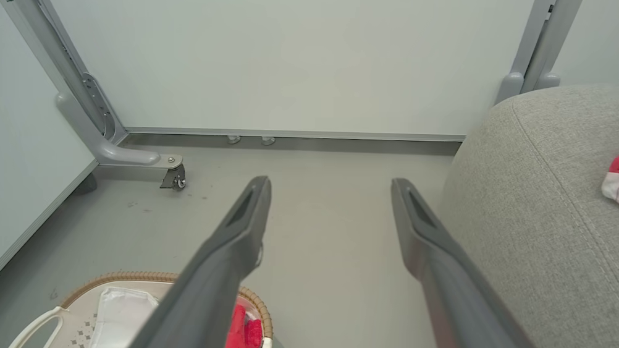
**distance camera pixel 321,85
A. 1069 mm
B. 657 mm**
B

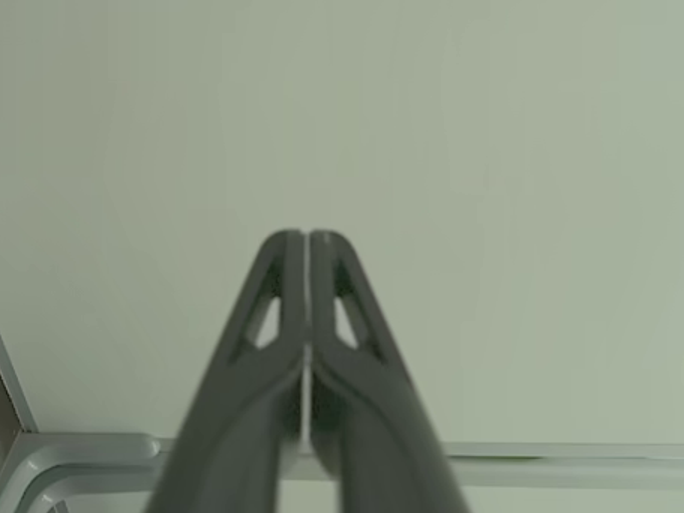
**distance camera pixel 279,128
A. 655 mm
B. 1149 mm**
A

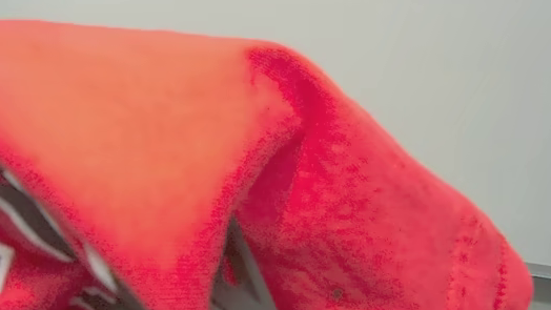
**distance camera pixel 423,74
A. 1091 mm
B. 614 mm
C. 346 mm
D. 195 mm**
B

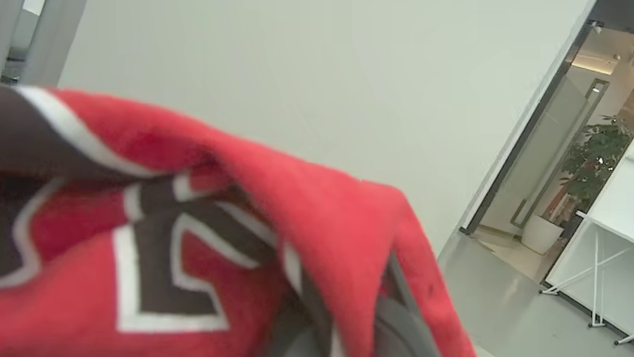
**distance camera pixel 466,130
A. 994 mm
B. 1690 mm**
A

